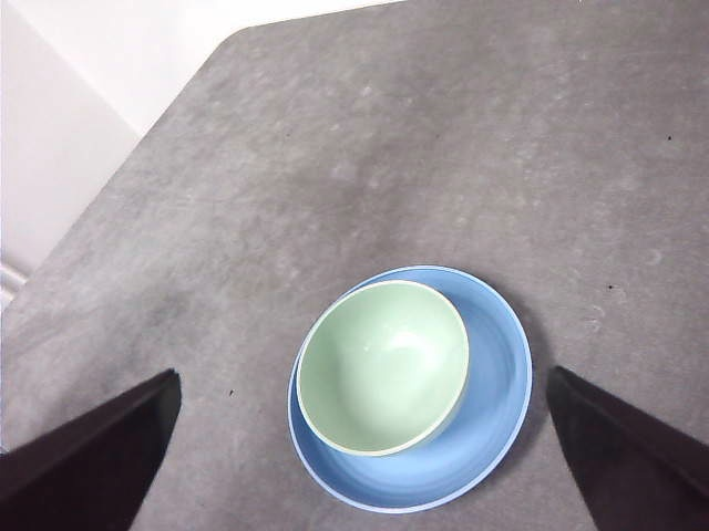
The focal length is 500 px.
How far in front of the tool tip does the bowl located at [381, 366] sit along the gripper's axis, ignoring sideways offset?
26.1 cm
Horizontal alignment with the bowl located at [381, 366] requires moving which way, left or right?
right
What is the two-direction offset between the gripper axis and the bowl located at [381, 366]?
1.5 cm to the right / 16.4 cm down
